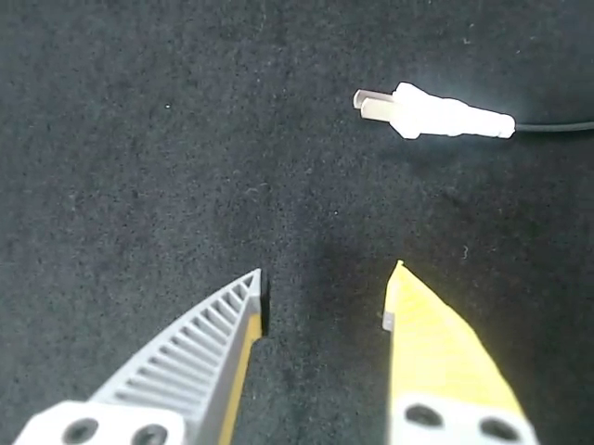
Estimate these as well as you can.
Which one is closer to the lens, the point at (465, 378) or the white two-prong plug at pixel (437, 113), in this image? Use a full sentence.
The point at (465, 378) and the white two-prong plug at pixel (437, 113) differ in depth, and the closer of them is the point at (465, 378).
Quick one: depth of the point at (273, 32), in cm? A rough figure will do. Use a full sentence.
The point at (273, 32) has a depth from the camera of 16 cm.
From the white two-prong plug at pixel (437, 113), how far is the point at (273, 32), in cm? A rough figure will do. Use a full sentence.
A string stretched from the white two-prong plug at pixel (437, 113) to the point at (273, 32) would measure 7 cm.
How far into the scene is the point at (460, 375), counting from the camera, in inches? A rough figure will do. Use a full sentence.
The point at (460, 375) lies at roughly 3 in from the camera.
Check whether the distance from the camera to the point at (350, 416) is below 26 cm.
yep
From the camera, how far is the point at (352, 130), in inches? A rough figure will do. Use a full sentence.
The point at (352, 130) appears at a camera distance of 6 in.
